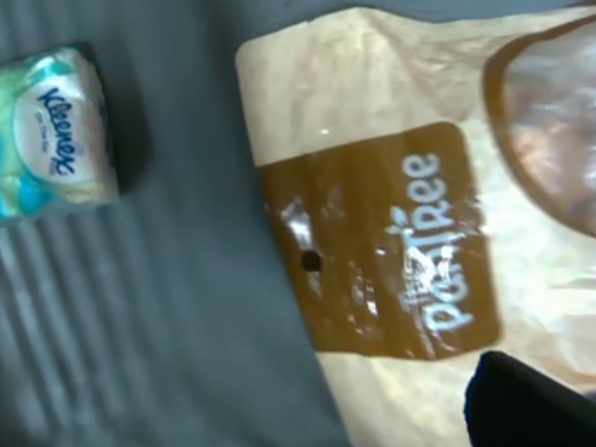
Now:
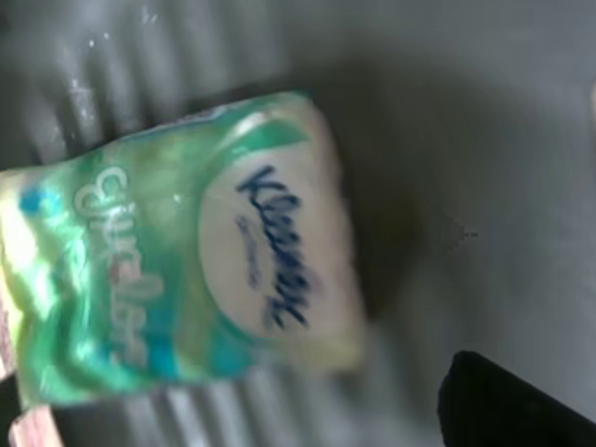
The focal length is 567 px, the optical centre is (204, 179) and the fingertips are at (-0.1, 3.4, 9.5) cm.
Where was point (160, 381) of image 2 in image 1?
out of view
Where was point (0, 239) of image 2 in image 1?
out of view
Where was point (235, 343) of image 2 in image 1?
[35, 186]
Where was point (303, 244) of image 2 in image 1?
[72, 127]
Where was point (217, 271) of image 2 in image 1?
[24, 144]
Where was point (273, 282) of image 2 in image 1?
[56, 149]
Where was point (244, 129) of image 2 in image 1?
[40, 66]
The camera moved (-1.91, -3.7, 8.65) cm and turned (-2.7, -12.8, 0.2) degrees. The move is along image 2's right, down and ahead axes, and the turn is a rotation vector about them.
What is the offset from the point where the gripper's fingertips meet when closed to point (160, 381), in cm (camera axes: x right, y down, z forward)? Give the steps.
Match in image 1: out of view, so can't triangulate
Estimated depth ~ 11.3 cm
Right of the camera = (x - centre x) * depth / focal length = (160 - 204) * 11.3 / 567 = -0.9 cm
Down from the camera = (y - centre y) * depth / focal length = (381 - 179) * 11.3 / 567 = 4.0 cm
Offset = (right, down, depth) - fingertips = (-0.9, 4.0, 11.3) - (-0.1, 3.4, 9.5) = (-0.8, 0.6, 1.8) cm
Between the fingers? maybe
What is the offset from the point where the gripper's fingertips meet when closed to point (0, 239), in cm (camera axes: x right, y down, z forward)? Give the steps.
Match in image 1: out of view, so can't triangulate
Estimated depth ~ 12.1 cm
Right of the camera = (x - centre x) * depth / focal length = (0 - 204) * 12.1 / 567 = -4.4 cm
Down from the camera = (y - centre y) * depth / focal length = (239 - 179) * 12.1 / 567 = 1.3 cm
Offset = (right, down, depth) - fingertips = (-4.4, 1.3, 12.1) - (-0.1, 3.4, 9.5) = (-4.3, -2.1, 2.6) cm
Between the fingers? no
